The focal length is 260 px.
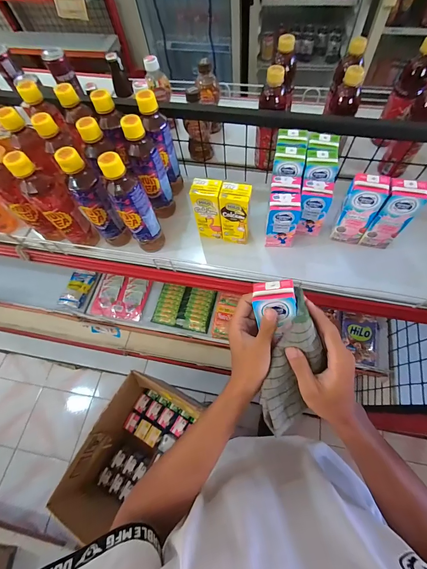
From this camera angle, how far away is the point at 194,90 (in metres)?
0.51

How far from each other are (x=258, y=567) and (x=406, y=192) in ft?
1.56

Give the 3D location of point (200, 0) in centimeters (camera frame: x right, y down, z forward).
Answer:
(-6.3, -143.7, 131.0)

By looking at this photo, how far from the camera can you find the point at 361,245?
0.50 meters

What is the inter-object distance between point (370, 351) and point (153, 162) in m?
0.69

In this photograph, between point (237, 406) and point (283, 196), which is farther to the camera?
point (283, 196)

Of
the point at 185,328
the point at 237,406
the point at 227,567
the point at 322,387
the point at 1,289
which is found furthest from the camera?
the point at 1,289

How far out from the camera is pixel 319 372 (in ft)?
1.09

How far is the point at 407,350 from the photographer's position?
26.72 inches

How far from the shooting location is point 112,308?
81.5 centimetres

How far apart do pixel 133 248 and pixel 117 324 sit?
0.34 meters

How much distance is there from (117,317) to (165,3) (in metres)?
1.56

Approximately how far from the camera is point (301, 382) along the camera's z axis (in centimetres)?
32.8

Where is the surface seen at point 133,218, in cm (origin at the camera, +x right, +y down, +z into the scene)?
(-13.3, -11.0, 44.7)

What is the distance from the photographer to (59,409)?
144.7 centimetres

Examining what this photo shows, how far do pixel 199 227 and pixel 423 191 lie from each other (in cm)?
37.0

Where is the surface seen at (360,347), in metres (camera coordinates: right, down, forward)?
(0.390, 0.166, 0.677)

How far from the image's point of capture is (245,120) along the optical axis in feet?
1.59

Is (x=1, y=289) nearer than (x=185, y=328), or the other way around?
(x=185, y=328)

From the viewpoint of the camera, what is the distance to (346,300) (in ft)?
1.51

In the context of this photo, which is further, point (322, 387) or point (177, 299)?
point (177, 299)

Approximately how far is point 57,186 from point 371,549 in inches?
23.62

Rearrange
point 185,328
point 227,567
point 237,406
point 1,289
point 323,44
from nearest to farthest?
point 227,567
point 237,406
point 185,328
point 1,289
point 323,44
